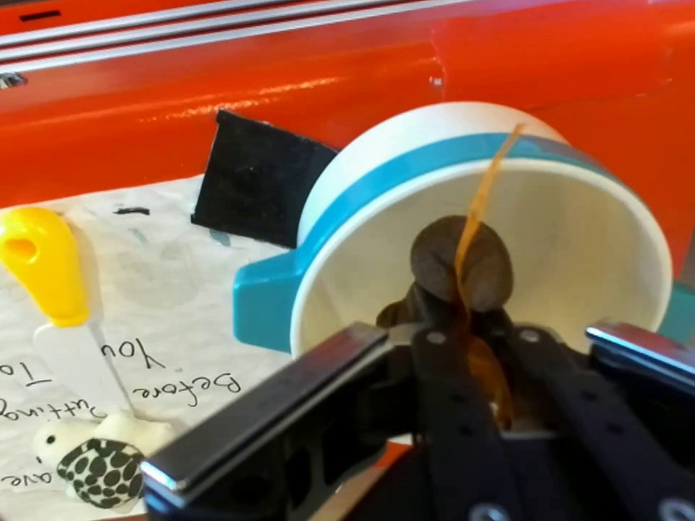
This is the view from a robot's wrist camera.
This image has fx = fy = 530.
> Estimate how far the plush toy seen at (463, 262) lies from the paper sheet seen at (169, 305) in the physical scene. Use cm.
14.1
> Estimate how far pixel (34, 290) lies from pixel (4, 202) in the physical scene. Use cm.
3.5
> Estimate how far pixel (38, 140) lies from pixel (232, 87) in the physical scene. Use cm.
7.0
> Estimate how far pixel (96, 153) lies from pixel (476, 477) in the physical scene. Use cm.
17.5
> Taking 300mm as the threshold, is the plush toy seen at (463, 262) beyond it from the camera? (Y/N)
N.
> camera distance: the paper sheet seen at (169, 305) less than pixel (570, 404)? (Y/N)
N.
